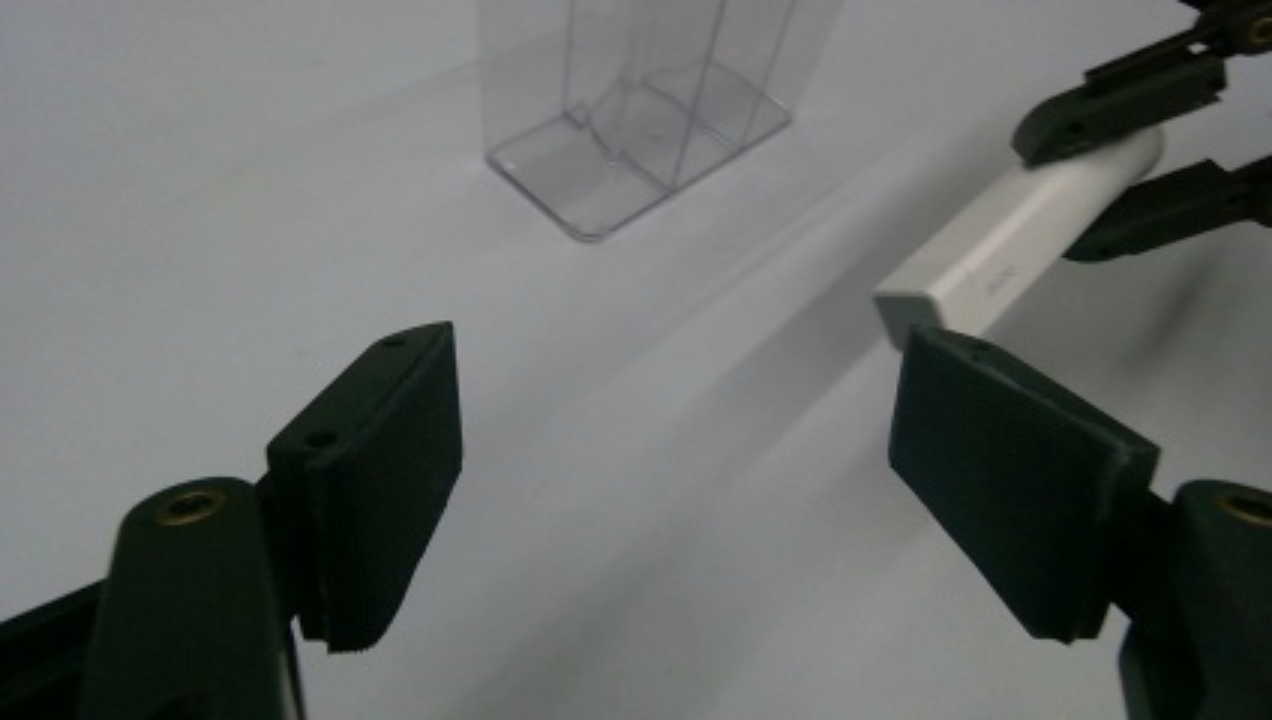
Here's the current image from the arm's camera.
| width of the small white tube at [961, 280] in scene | 2.2 centimetres |
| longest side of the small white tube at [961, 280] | 7.7 centimetres |
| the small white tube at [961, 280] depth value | 14.4 centimetres |
